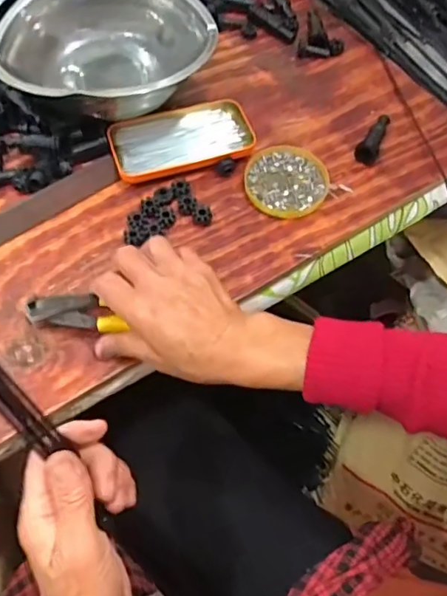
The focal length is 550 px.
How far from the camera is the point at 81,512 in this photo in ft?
1.09

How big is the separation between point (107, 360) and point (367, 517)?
79.4 cm

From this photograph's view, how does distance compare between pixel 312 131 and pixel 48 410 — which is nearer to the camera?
pixel 48 410

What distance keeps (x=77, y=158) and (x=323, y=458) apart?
31.52 inches

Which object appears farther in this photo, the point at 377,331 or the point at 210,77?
the point at 210,77

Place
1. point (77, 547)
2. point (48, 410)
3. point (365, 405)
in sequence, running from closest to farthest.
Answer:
1. point (77, 547)
2. point (365, 405)
3. point (48, 410)

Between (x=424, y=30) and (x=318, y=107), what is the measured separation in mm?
215

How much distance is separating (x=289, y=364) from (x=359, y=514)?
814mm

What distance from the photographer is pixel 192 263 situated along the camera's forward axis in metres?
0.43

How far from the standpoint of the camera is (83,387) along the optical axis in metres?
0.45

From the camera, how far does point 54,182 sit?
54.5cm

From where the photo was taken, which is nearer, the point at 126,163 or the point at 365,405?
the point at 365,405

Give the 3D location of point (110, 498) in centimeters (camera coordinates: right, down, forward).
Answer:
(-7.2, 12.8, 35.4)

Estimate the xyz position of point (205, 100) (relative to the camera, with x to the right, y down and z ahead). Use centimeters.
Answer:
(-2.0, -22.8, 62.5)

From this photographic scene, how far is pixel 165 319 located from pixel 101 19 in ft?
1.17

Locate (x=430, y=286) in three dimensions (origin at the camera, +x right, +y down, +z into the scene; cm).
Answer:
(30.9, -1.8, 82.5)

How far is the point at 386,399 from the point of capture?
1.156 feet

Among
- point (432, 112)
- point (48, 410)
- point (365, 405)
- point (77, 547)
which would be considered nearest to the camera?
point (77, 547)

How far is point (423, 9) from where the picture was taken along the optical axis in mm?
705

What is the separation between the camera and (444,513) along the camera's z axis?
1.03 metres

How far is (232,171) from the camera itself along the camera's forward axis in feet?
1.85

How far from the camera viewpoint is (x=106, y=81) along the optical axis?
2.001ft

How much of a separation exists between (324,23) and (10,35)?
0.38 m
